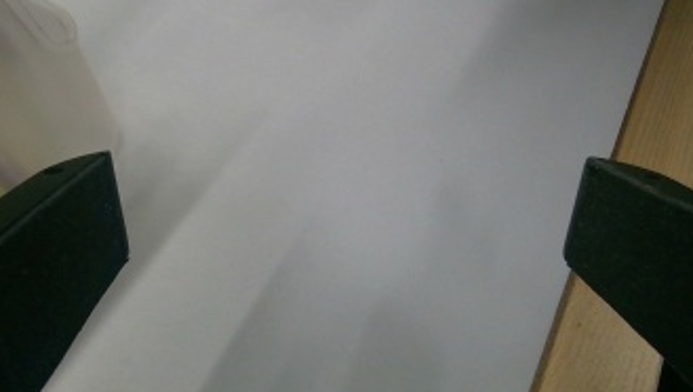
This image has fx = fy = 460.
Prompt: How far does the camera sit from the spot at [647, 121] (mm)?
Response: 183 mm

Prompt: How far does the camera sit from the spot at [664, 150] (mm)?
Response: 175 mm

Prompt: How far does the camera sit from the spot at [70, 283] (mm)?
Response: 66 mm

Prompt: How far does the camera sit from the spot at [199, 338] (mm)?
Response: 136 mm

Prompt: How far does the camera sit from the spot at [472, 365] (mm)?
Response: 131 mm

